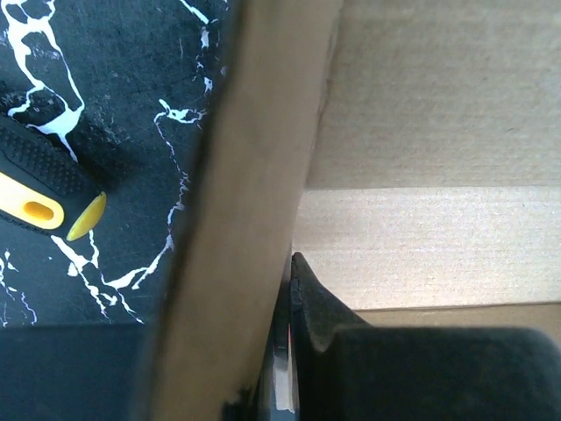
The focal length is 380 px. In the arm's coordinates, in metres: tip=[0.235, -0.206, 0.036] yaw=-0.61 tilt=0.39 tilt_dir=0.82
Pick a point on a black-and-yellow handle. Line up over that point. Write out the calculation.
Black-and-yellow handle: pixel (10, 175)
Spot straight below the gripper: (279, 236)
Offset right in the image ≈ -0.085 m
Offset up in the image ≈ 0.041 m
Image right, in the arm's axes = (cos(yaw), sin(yaw)) = (cos(-0.61), sin(-0.61)) = (0.820, -0.573)
Image up, in the arm's axes = (-sin(yaw), cos(yaw)) = (0.573, 0.820)
Move = offset right × image right + offset up × image up = -0.085 × (0.820, -0.573) + 0.041 × (0.573, 0.820) = (-0.046, 0.082) m
New position = tip + move = (0.235, -0.206) + (-0.046, 0.082) = (0.189, -0.124) m
Length of the move = √((-0.046)² + 0.082²) = 0.094 m
Already lined up (within 0.02 m)? 0.094 ≥ 0.02, so no
